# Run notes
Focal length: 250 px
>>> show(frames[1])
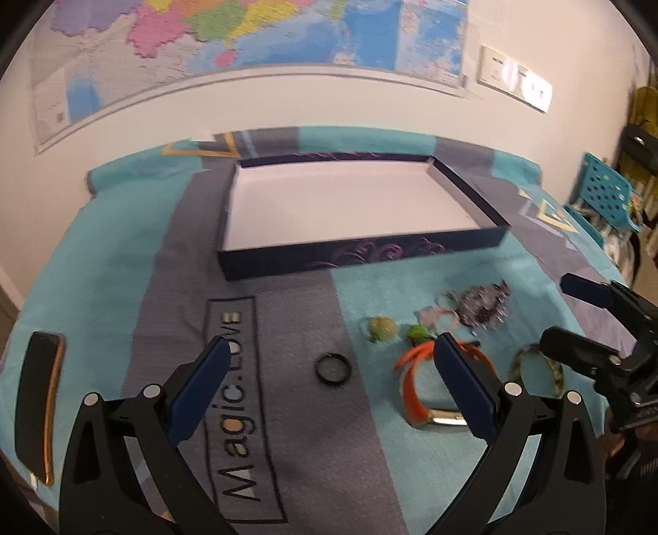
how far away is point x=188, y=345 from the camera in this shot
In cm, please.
15.0 cm
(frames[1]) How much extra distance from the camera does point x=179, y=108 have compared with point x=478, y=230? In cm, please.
9.0 cm
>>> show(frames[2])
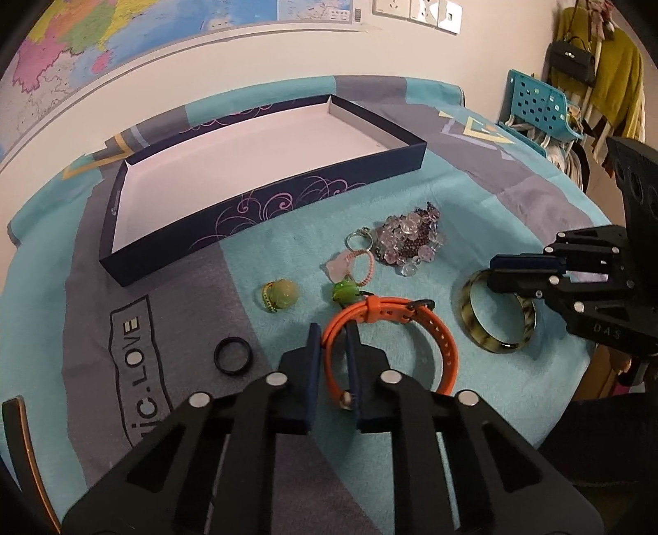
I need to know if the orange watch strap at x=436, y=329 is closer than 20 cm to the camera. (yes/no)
yes
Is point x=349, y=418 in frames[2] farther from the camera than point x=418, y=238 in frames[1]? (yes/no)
no
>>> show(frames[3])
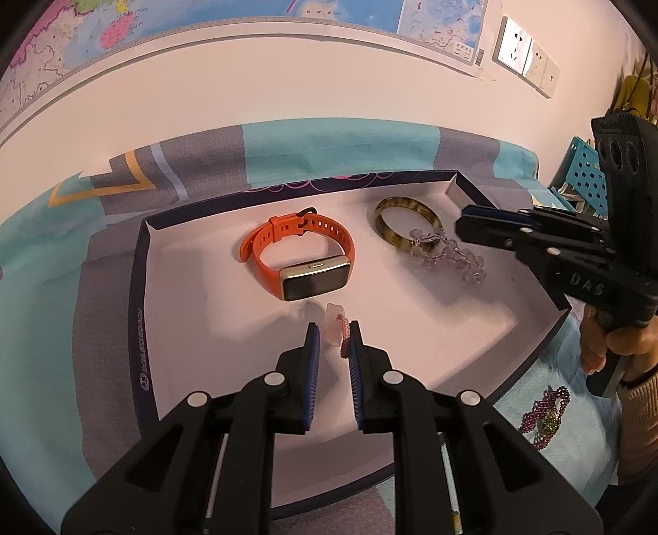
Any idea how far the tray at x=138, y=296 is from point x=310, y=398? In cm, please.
11.4 cm
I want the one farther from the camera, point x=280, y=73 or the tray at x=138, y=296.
point x=280, y=73
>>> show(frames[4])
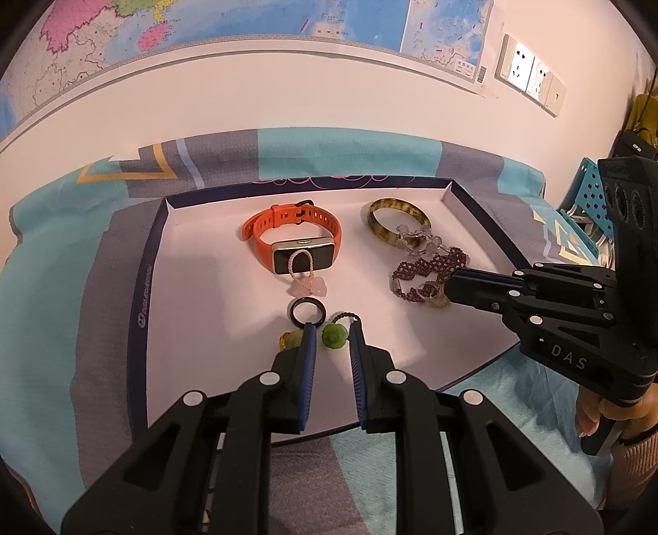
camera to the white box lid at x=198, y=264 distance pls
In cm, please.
16.7 cm
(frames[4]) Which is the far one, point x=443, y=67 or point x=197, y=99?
point x=443, y=67
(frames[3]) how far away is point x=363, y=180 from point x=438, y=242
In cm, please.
7.9 cm
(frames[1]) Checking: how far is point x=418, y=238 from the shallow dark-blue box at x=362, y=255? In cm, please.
5.1 cm
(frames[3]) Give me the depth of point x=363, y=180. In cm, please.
20.2 cm
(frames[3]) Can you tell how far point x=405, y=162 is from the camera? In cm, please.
30.0 cm
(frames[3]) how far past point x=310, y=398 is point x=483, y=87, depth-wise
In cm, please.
18.6 cm
